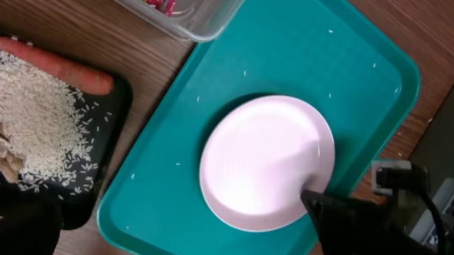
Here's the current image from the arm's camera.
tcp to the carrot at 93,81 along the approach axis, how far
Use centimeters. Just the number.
19.8
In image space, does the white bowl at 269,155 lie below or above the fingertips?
above
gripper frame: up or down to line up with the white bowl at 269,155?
down
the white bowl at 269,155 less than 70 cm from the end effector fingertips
yes
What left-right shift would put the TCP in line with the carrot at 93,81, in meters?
0.102 to the left
